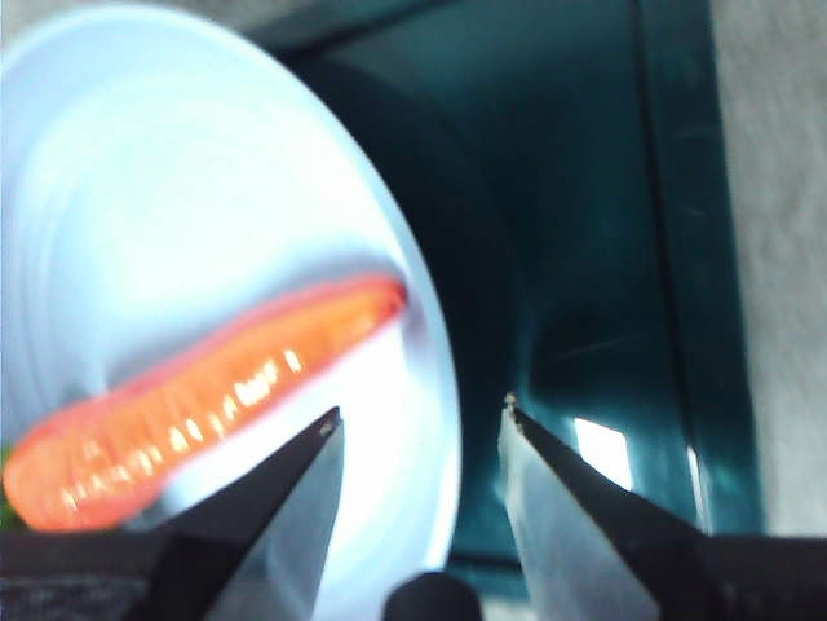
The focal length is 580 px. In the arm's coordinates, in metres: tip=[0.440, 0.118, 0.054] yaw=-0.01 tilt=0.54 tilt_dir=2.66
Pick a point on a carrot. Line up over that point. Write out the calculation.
Carrot: at (98, 459)
Going straight down, the gripper lands at: (457, 428)
Offset right in the picture ~ -0.103 m
Offset up in the picture ~ -0.022 m
Picture right, in the arm's axes = (cos(yaw), sin(yaw)) = (cos(-0.01), sin(-0.01)) = (1.000, -0.010)
Picture up, in the arm's axes = (-sin(yaw), cos(yaw)) = (0.010, 1.000)
Move = offset right * picture right + offset up * picture up = -0.103 * (1.000, -0.010) + (-0.022) * (0.010, 1.000) = (-0.103, -0.021) m
Goal = tip + move = (0.440, 0.118) + (-0.103, -0.021) = (0.337, 0.097) m
Length of the move = sqrt((-0.103)**2 + (-0.021)**2) = 0.105 m
Already lined up (within 0.02 m)? 0.105 >= 0.02, so no
